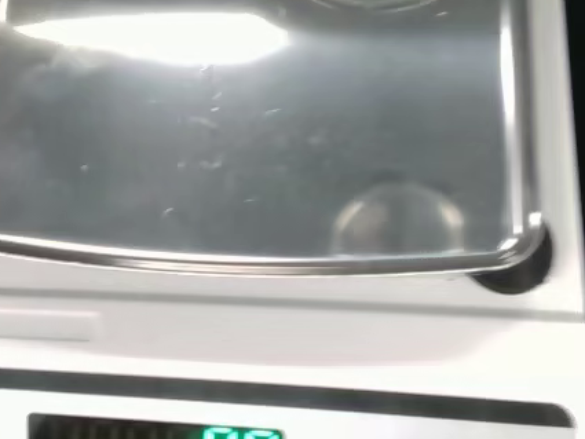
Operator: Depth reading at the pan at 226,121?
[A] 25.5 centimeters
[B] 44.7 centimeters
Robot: A
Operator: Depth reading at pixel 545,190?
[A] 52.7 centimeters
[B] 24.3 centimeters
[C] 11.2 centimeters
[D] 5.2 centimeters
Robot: B
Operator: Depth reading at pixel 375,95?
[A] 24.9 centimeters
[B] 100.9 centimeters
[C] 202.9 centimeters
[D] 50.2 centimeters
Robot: A
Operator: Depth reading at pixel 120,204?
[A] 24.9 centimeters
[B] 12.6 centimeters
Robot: A
